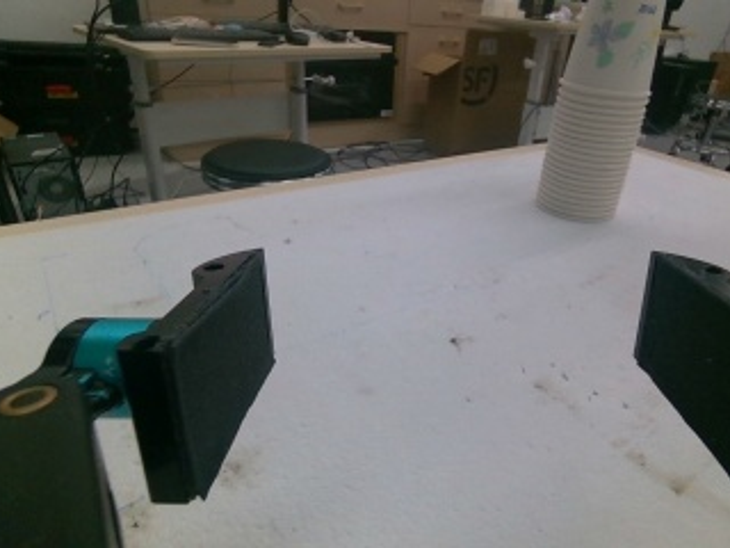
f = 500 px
Between the point at [272, 129] and the point at [491, 418], the more distant from the lens is the point at [272, 129].
Between the point at [607, 494] and the point at [60, 87], the more distant from the lens is the point at [60, 87].
Between the point at [557, 165] and the point at [338, 501], the more distant from the lens is the point at [557, 165].
The picture puts the point at [181, 174] at a depth of 214.8 centimetres.
A straight line from the point at [60, 87] to the point at [272, 129] would be 110.6 centimetres long.
